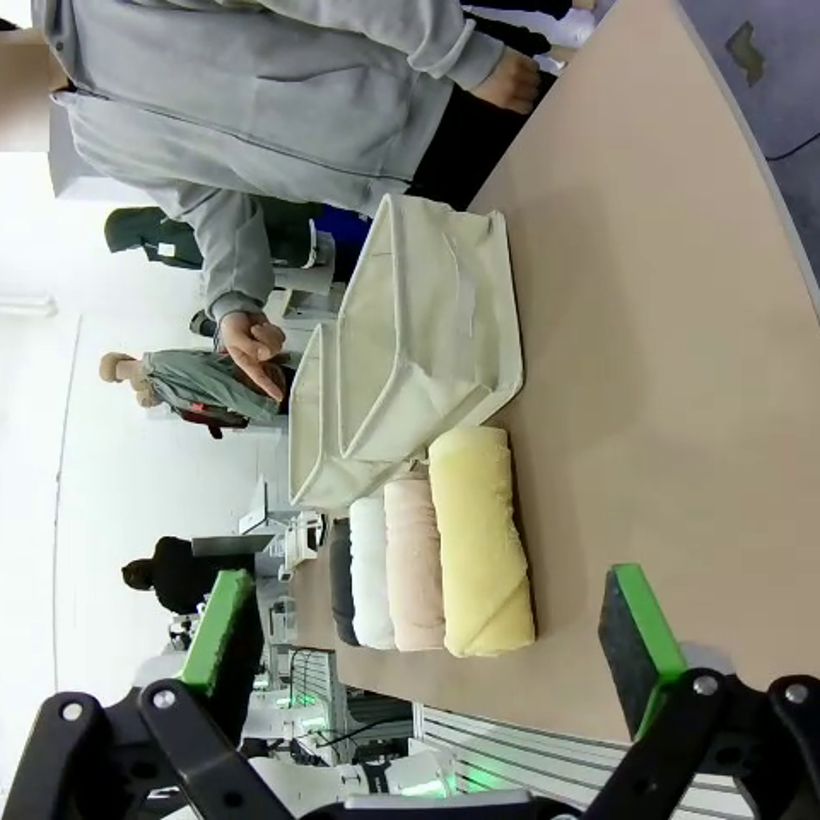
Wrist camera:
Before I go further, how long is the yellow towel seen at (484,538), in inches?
The real-world length of the yellow towel seen at (484,538) comes to approximately 8.3 in.
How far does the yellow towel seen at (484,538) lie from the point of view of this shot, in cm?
From the viewpoint of this photo, the yellow towel seen at (484,538) is 54.5 cm away.
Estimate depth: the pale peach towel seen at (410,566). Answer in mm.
The z-distance from the camera to the pale peach towel seen at (410,566) is 697 mm.
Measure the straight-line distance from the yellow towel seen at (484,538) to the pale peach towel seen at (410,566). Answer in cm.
A string stretched from the yellow towel seen at (484,538) to the pale peach towel seen at (410,566) would measure 17.9 cm.
